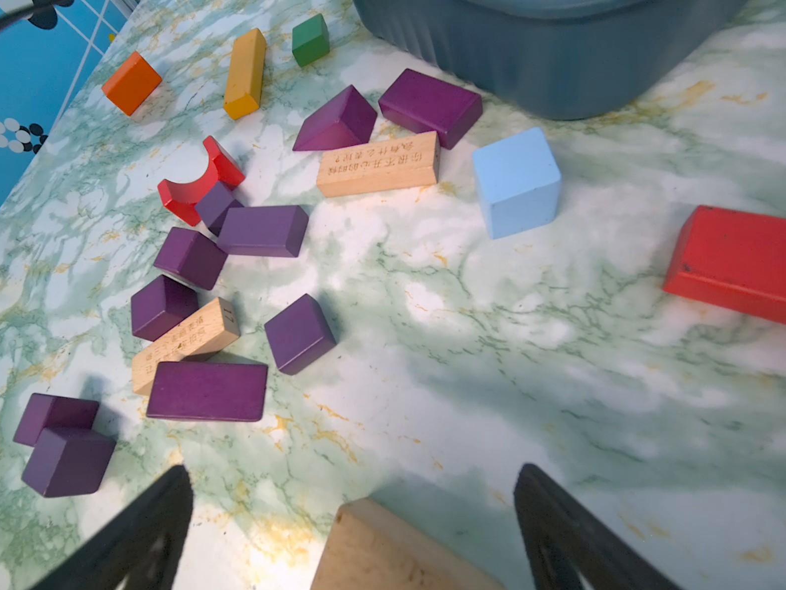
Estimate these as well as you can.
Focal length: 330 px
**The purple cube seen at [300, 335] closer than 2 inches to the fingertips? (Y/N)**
N

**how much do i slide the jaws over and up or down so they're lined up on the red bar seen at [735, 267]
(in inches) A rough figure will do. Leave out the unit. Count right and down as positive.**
(5, -2)

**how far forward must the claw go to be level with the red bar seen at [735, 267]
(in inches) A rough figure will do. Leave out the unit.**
2

